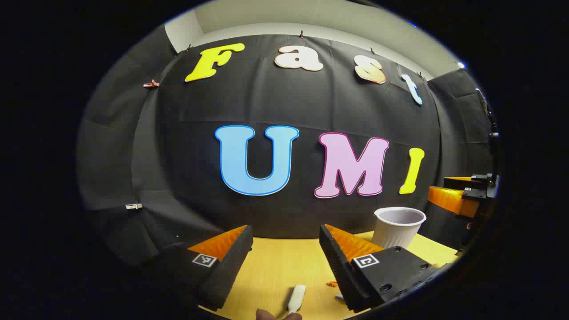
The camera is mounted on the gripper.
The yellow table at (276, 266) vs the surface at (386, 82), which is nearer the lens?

the yellow table at (276, 266)

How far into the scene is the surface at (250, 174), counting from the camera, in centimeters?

about 54.5 centimeters

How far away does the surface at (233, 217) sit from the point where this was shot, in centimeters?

about 58.1 centimeters

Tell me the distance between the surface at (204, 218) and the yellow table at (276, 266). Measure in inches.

about 16.7 inches

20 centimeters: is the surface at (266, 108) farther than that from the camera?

yes

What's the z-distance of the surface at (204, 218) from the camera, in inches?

about 22.6 inches

